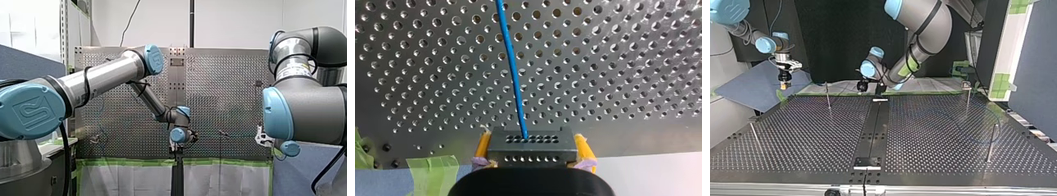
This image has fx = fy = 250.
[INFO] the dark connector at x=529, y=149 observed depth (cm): 11
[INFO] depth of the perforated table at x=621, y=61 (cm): 27
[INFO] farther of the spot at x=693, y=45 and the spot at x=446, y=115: spot at x=446, y=115
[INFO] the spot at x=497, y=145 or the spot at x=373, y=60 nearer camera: spot at x=497, y=145
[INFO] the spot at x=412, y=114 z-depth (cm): 30
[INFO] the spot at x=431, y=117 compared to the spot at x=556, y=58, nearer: spot at x=556, y=58
